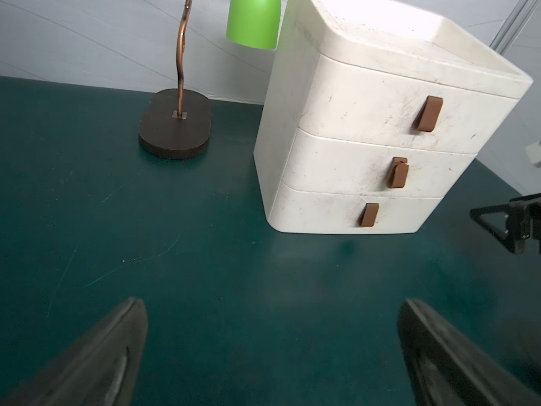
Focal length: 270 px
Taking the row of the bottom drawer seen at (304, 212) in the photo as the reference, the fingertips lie below it.
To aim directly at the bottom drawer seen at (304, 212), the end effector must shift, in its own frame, down.
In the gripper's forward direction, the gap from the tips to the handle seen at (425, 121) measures 0.215 meters.
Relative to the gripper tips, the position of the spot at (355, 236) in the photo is higher.
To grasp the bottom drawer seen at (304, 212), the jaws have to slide right.
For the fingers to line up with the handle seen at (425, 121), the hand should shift 0.166 meters to the right.
